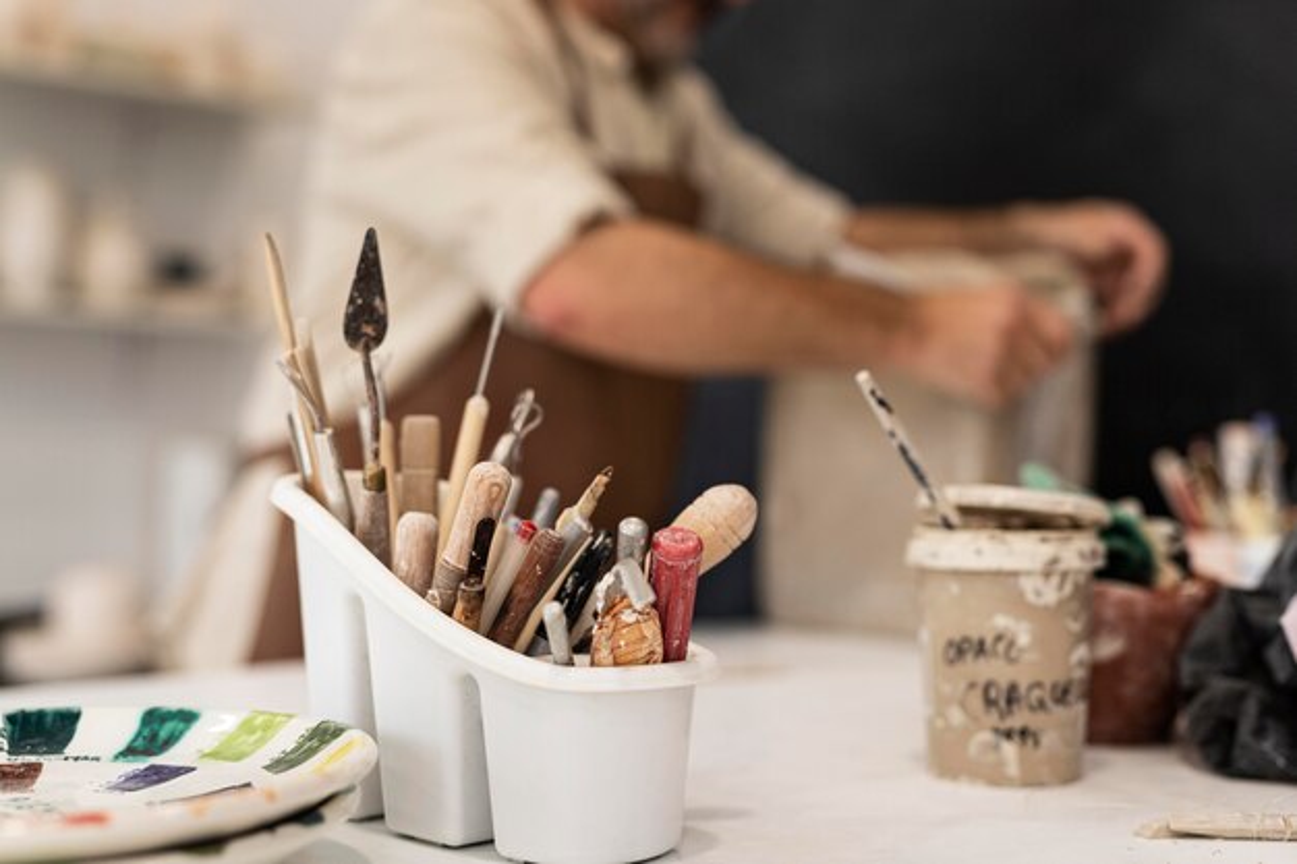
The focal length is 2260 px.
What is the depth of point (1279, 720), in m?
1.120
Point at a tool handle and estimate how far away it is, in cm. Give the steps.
Pixel: (465, 458)
Endpoints: (440, 545), (481, 396)
Size in pixels = √((481 - 440)² + (545 - 396)²) = 155 px
Real size ≈ 7.0 cm
Distance from the camera = focal length · real size / size in pixels = 2260 · 7.0 / 155 = 102.1 cm
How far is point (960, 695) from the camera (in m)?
1.115
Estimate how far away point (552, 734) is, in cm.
92.7
